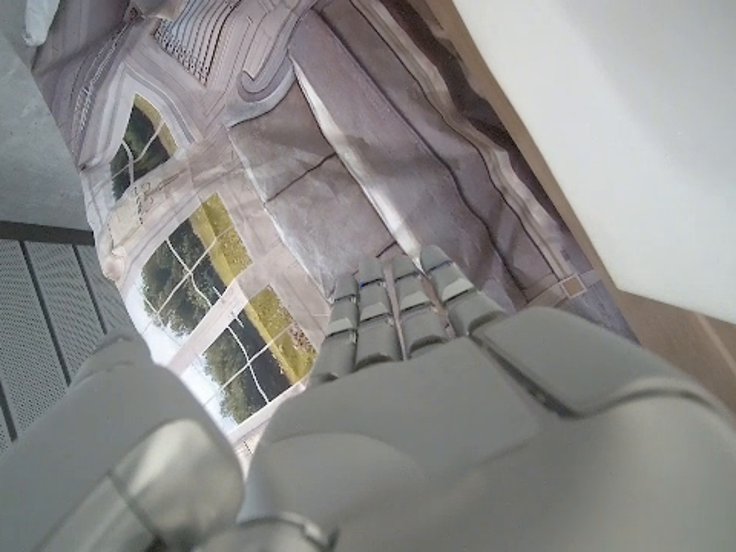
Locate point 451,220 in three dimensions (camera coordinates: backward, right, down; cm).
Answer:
(-54.1, 12.5, -7.8)

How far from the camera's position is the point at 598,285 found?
0.50 m

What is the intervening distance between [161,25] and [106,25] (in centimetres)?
26.7

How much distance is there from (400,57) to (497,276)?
13.30 inches

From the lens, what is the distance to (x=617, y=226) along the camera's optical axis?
33.3 cm

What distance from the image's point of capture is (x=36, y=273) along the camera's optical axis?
4.144 feet

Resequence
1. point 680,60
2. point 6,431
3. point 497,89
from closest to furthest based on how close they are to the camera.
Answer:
1. point 680,60
2. point 497,89
3. point 6,431

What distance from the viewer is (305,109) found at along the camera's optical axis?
1.990 feet

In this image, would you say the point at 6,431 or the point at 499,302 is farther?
the point at 6,431

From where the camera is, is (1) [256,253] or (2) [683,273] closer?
(2) [683,273]

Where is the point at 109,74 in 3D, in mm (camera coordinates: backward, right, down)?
(-727, -580, -414)

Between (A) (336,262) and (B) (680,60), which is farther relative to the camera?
(A) (336,262)

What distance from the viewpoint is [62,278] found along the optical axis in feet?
4.33

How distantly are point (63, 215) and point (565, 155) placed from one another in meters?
1.96

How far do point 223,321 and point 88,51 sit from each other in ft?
2.43

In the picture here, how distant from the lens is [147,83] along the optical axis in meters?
0.69

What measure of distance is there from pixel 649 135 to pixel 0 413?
5.406 feet

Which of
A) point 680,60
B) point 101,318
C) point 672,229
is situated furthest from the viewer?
point 101,318

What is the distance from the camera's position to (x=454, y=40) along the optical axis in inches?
20.31

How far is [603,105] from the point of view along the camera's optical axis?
262mm

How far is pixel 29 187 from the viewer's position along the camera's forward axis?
129.8 centimetres

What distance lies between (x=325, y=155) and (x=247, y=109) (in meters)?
0.20

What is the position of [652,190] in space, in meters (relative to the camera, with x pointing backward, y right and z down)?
(-0.261, 0.197, -0.054)
